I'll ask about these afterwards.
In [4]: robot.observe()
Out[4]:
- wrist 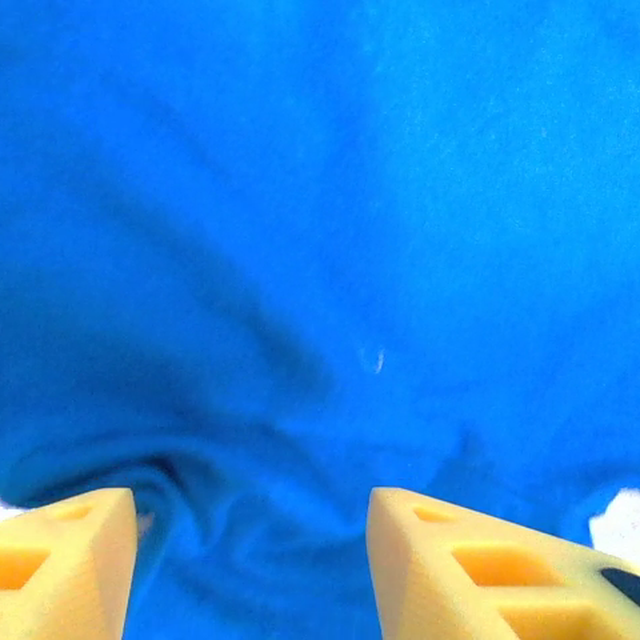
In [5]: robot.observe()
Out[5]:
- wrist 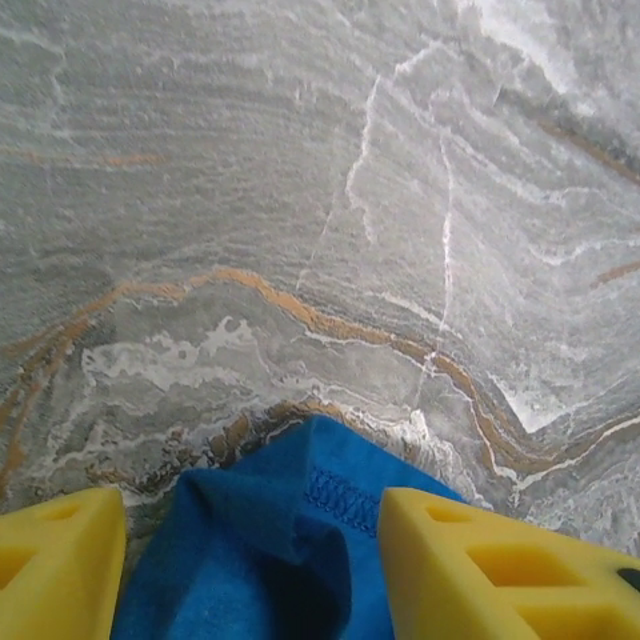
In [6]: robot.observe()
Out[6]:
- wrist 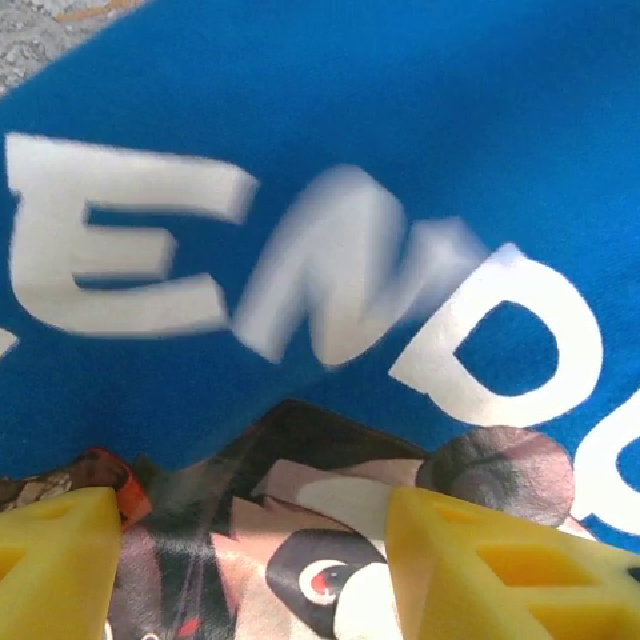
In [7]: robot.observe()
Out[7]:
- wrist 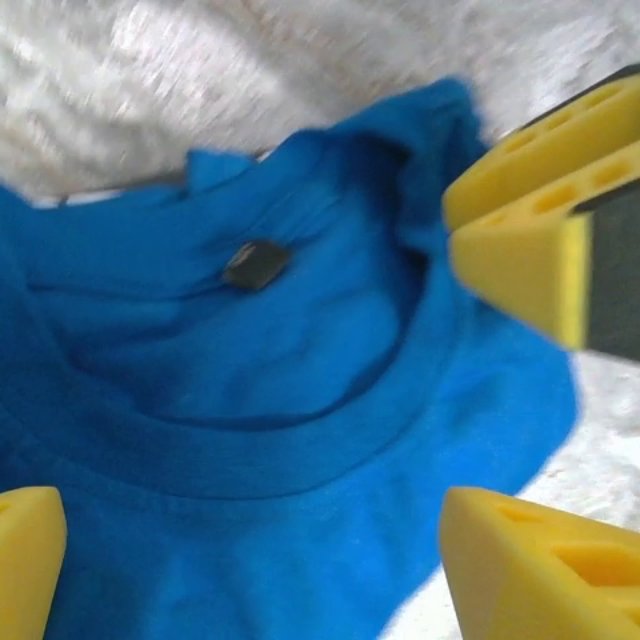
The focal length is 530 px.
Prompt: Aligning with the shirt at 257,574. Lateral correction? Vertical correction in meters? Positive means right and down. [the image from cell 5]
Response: 0.001, 0.014

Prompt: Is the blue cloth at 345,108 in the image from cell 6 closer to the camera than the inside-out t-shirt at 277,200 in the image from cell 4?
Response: Yes.

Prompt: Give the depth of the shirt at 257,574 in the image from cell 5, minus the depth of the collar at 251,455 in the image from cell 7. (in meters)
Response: -0.026

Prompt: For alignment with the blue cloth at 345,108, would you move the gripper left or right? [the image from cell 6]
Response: right

